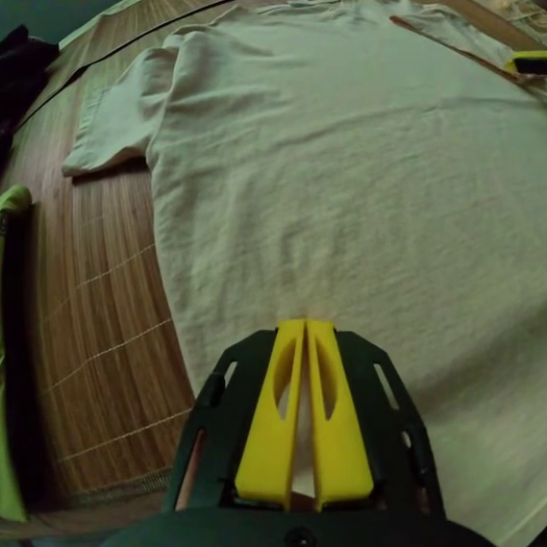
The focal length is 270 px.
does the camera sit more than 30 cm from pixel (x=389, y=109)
Yes.
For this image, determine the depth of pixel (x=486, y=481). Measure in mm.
210 mm.
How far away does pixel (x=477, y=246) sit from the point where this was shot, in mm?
311 mm.
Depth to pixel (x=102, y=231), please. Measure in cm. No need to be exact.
45 cm.
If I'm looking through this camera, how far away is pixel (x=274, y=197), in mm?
393 mm.
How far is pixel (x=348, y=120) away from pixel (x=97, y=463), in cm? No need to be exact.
69 cm.
